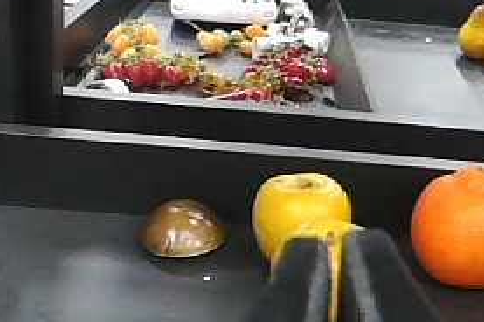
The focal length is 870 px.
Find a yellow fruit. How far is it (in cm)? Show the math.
Location: (292, 200)
Edge pixels: (252, 227), (339, 185)
Apparent size = √((339 - 252)² + (227 - 185)²) = 97 px
Real size ≈ 8.5 cm
Distance from the camera = focal length × real size / apparent size = 870 × 8.5 / 97 = 76.2 cm
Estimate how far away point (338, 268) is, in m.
0.105
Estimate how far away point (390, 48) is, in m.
1.511
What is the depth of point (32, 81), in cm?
88.1
